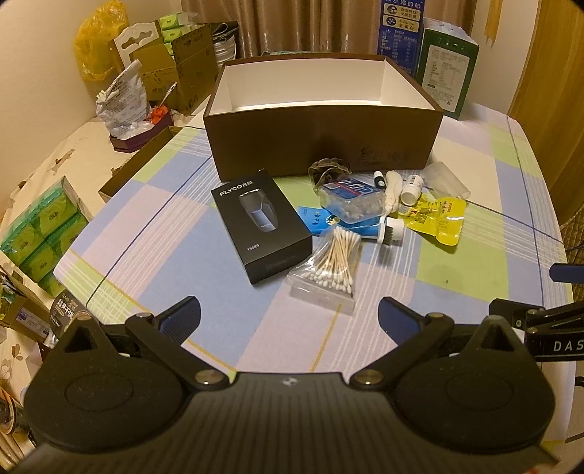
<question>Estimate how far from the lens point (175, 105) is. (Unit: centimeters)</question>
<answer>I'd say 113.5 centimeters.</answer>
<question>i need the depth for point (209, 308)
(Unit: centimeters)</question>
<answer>Somewhere near 28.2 centimeters.</answer>
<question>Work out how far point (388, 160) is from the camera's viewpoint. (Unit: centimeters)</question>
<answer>40.0 centimeters from the camera.</answer>
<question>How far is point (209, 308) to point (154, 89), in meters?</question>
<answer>It's about 1.242 meters.</answer>
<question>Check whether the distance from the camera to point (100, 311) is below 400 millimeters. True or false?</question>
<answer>True</answer>
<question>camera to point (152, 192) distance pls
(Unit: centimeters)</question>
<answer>40.5 centimeters, roughly.</answer>
